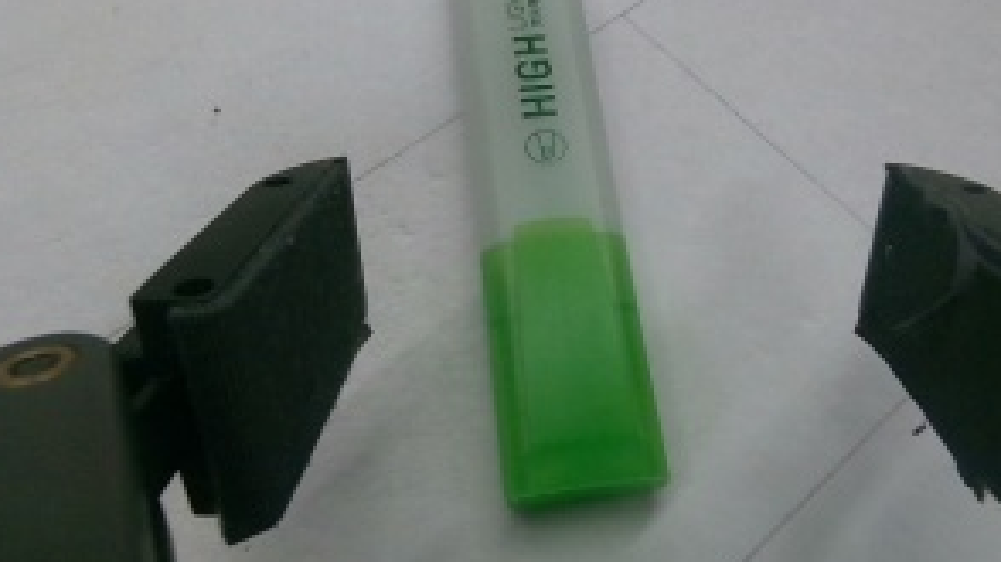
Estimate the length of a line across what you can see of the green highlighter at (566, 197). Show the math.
Physical size ≈ 2.3 cm
Edges: (482, 212), (613, 190)
Apparent size = sqrt((613 - 482)^2 + (212 - 190)^2) = 133 px
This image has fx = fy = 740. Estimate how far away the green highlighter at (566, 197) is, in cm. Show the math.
Distance from the camera = focal length * physical size / apparent size = 740 * 2.3 / 133 = 12.8 cm
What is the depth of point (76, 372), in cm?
6.9
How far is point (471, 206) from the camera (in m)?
0.14
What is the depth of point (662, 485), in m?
0.11
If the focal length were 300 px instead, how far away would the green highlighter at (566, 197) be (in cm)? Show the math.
Distance from the camera = focal length * physical size / apparent size = 300 * 2.3 / 133 = 5.2 cm
